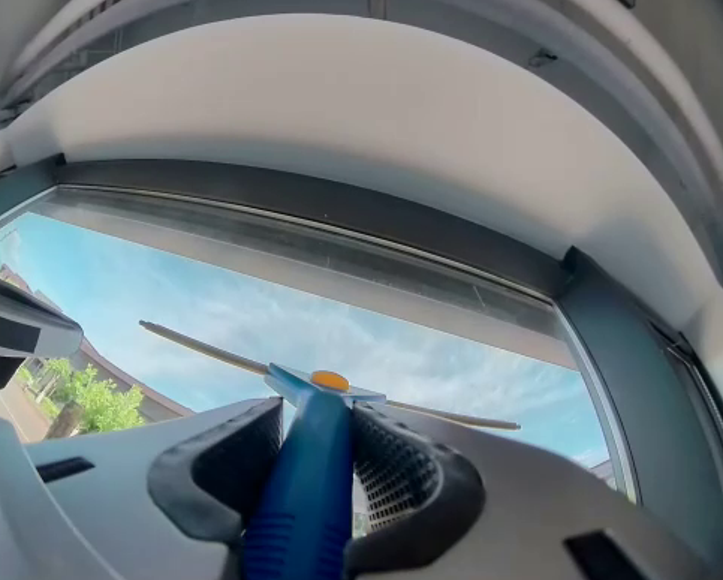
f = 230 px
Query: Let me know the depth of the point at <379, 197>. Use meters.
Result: 0.407m.
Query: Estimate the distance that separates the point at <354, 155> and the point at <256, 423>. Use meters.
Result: 0.414m.
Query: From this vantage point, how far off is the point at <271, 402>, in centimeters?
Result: 8.7cm.
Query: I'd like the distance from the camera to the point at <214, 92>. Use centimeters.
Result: 29.1cm.
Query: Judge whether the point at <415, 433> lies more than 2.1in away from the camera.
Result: Yes.
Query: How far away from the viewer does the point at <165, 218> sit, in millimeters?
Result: 426mm.
